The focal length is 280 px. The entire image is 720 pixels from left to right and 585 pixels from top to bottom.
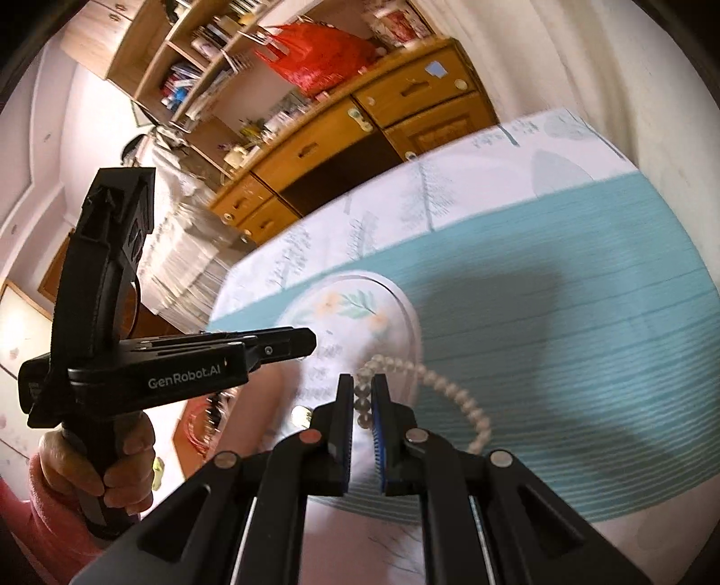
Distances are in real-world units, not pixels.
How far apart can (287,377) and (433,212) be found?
212mm

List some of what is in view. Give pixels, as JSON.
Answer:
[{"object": "white pearl bracelet", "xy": [455, 396]}]

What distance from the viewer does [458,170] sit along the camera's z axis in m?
0.247

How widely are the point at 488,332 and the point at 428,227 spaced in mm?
119

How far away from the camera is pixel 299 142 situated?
784 millimetres

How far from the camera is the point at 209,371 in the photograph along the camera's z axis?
0.297 feet

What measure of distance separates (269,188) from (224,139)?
0.596m

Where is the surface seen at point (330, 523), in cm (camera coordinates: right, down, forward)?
(-2.2, 15.4, 15.5)

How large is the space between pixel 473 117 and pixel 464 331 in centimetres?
77.9

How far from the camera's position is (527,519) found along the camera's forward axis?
1.59 inches

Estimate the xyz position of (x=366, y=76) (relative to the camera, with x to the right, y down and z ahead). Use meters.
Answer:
(0.014, -0.660, 0.569)

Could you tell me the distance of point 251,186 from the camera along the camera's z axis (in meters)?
0.959

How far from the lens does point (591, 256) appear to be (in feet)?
0.430

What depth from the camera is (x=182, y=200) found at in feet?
3.563

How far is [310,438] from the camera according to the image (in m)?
0.076

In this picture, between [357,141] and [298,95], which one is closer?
[357,141]

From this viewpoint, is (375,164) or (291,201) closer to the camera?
(375,164)

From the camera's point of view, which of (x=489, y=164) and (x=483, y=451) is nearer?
(x=483, y=451)
